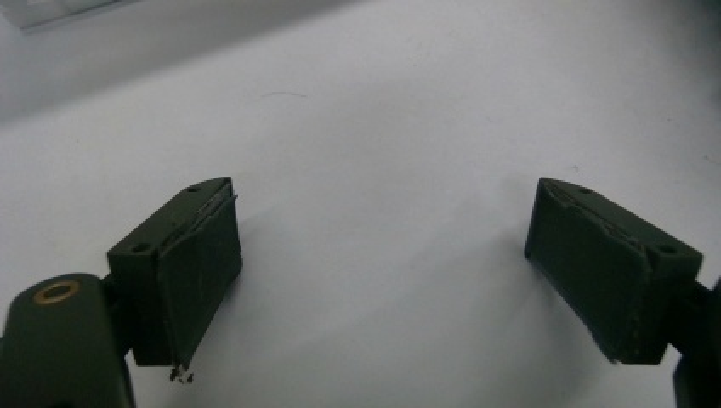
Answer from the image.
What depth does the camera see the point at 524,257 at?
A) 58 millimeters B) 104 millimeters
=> B)
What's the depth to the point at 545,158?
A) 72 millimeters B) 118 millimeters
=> B)
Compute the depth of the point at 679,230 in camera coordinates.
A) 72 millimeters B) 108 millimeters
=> B)
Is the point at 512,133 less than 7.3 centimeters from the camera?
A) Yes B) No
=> B)
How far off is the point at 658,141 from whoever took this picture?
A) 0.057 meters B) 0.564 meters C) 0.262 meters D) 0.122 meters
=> D)
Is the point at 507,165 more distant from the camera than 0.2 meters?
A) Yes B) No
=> B)
